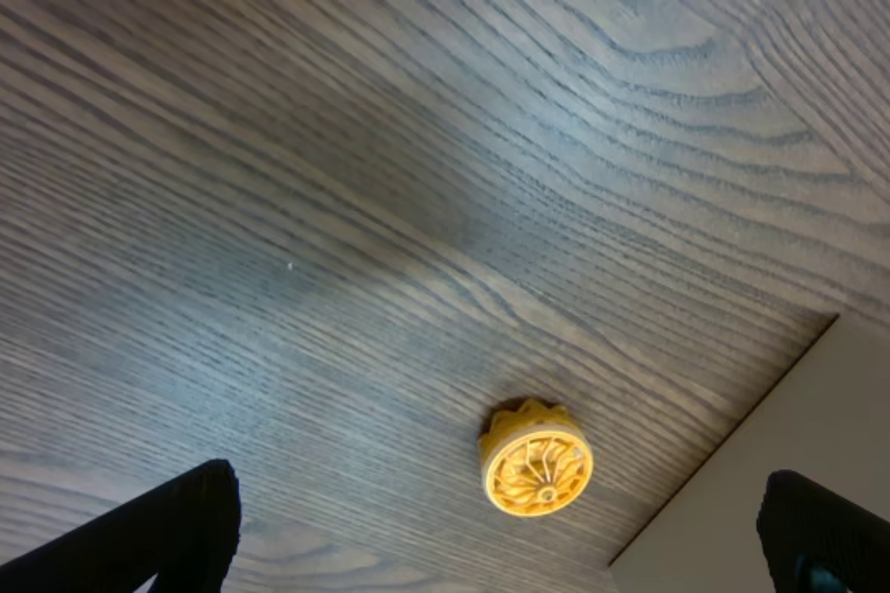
- Compute the depth of the yellow wheel in camera coordinates.
- Relative to the camera, the yellow wheel sits at a depth of 23.8 cm.
- Looking at the yellow wheel, how wide is it?
- Edge to edge, the yellow wheel spans 4.9 cm.
